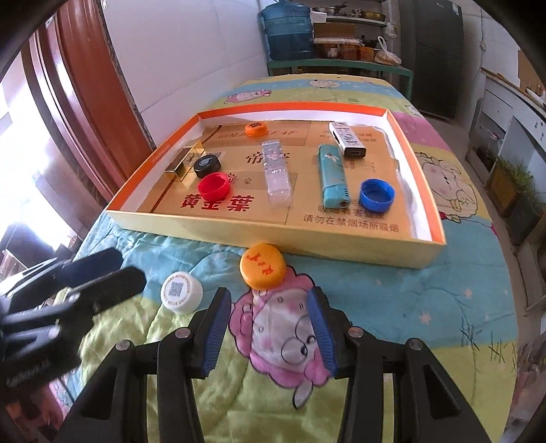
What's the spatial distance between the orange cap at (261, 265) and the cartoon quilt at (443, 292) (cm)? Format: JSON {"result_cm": 14}
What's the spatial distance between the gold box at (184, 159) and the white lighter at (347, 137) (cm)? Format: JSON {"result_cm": 19}
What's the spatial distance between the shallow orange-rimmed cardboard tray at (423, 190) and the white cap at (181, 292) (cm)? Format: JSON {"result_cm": 20}
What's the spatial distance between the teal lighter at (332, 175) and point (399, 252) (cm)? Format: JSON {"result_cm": 9}
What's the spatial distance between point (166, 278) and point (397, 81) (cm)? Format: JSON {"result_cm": 266}
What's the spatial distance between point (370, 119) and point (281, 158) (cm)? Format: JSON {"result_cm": 17}
